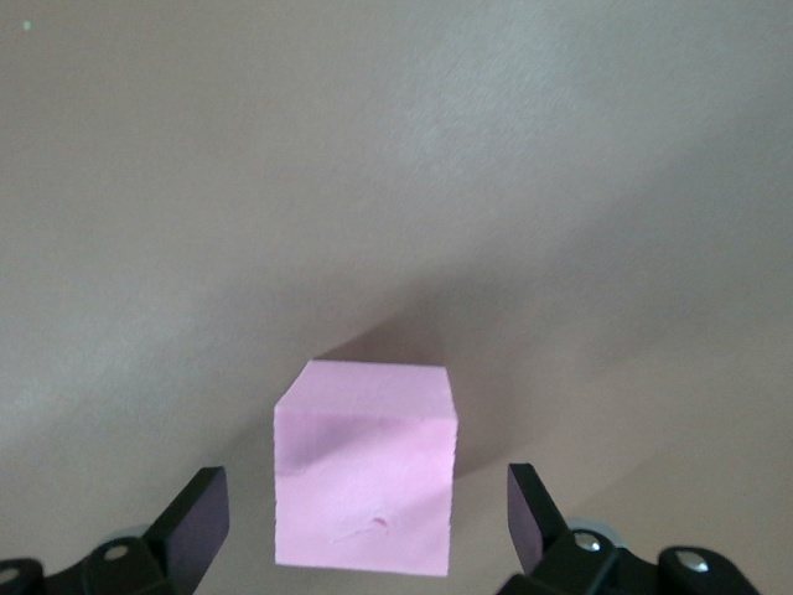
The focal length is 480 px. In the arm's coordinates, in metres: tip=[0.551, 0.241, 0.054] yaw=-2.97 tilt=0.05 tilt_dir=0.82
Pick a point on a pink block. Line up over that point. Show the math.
Pink block: pixel (364, 430)
Going straight down, the gripper lands at: (368, 471)
Offset right in the image ~ -0.001 m
Offset up in the image ~ 0.014 m
Image right, in the arm's axes = (cos(yaw), sin(yaw)) = (cos(-2.97), sin(-2.97)) = (-0.985, -0.171)
Image up, in the arm's axes = (-sin(yaw), cos(yaw)) = (0.171, -0.985)
Move = offset right * image right + offset up * image up = -0.001 * (-0.985, -0.171) + 0.014 * (0.171, -0.985) = (0.003, -0.014) m
Target = tip + move = (0.551, 0.241) + (0.003, -0.014) = (0.554, 0.227) m
Distance to move = sqrt(0.003**2 + (-0.014)**2) = 0.014 m
Lined up already (within 0.02 m)? 0.014 < 0.02, so yes
